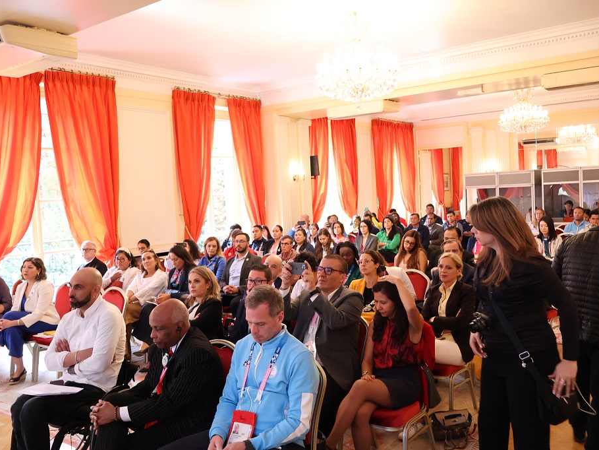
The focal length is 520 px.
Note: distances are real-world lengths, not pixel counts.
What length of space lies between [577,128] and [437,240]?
7.24 m

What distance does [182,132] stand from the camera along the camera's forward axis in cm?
896

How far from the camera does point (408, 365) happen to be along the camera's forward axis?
3.00 m

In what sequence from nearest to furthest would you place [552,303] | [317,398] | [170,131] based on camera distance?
[552,303]
[317,398]
[170,131]

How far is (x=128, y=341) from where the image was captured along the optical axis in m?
5.29

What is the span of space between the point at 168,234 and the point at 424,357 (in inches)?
259

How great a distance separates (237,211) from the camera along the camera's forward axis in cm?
1055

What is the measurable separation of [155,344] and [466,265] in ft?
9.84

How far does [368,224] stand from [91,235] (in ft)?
13.5

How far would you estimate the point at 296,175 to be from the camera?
426 inches

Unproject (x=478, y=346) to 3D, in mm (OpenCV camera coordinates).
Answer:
(748, 506, 2183)

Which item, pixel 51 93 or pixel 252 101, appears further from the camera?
pixel 252 101

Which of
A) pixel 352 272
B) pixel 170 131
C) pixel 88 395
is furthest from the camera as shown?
pixel 170 131

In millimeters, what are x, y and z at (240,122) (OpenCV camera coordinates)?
(-1135, -1962, 10007)

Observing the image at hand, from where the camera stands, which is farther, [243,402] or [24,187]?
[24,187]

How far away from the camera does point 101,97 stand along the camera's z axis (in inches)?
306

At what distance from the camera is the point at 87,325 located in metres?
3.34

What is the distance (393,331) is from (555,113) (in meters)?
12.7

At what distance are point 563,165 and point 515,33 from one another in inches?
401

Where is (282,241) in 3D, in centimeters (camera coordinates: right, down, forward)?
(-22, 22, 673)

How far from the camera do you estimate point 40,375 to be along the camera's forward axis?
521 cm

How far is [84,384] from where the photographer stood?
3.16 meters
